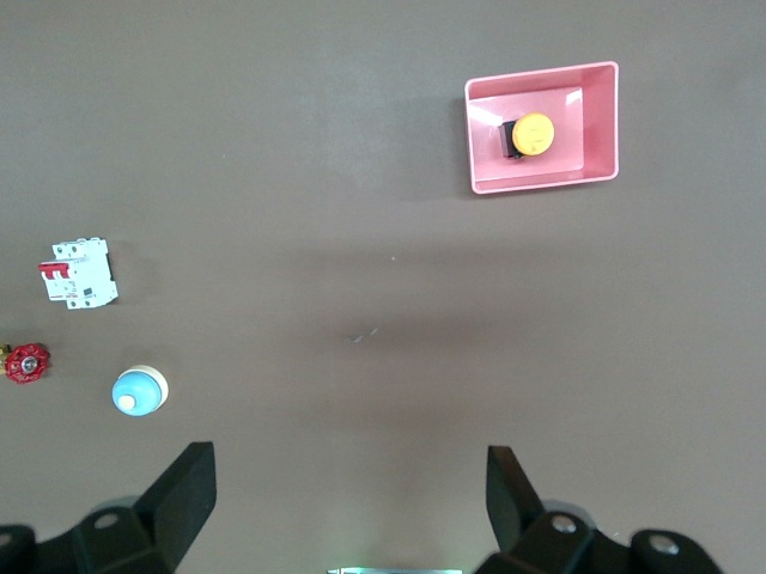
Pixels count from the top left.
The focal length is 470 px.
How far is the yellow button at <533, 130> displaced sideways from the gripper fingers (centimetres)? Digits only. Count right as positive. +15
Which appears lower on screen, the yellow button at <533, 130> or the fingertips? the fingertips
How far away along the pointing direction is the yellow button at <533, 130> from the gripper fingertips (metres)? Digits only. 0.29
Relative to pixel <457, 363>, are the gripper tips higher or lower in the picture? lower
